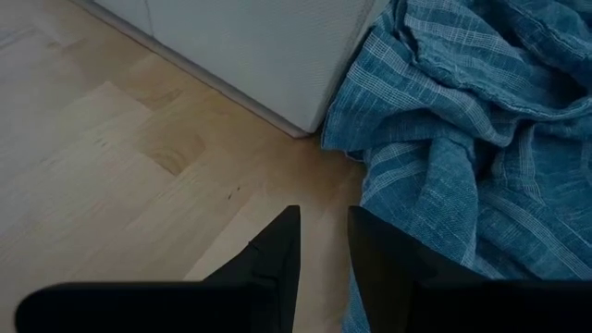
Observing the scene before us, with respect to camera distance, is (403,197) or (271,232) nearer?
(271,232)

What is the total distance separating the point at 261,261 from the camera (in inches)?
2.60

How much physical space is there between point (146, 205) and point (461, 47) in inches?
7.88

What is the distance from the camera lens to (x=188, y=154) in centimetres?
19.0

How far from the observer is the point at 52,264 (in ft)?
0.481

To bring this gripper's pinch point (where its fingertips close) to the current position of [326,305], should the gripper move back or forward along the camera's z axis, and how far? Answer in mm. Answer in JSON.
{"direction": "forward", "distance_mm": 55}

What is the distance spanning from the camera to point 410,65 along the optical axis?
0.154 m

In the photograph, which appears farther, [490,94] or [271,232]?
[490,94]

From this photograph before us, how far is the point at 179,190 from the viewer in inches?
7.02

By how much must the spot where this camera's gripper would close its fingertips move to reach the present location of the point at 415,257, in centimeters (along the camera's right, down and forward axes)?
(1.7, 0.1, -4.1)

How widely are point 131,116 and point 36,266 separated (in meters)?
0.098

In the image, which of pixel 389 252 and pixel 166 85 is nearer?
pixel 389 252

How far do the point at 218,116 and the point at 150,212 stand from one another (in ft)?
0.258

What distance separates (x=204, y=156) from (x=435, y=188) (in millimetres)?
138

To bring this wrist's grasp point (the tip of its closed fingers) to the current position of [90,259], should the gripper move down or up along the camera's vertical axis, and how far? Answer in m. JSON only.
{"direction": "down", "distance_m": 0.027}

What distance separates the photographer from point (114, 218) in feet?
0.534

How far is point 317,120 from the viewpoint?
20.5 centimetres

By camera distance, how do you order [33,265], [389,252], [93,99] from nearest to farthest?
[389,252] < [33,265] < [93,99]

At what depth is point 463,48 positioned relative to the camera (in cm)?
16.9

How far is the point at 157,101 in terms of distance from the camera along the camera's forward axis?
0.670 feet

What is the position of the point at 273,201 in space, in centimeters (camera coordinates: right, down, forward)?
(-1.6, 2.0, 18.7)

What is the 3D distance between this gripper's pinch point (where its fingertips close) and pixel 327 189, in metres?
0.091

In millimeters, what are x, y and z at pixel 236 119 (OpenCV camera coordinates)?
(-44, -35, 211)

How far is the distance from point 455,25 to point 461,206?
10.6cm

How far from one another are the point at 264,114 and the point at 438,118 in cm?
11.6

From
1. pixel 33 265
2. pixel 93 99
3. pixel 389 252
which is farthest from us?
pixel 93 99

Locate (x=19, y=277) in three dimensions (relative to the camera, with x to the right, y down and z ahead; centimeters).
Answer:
(-13.2, 5.1, 14.1)
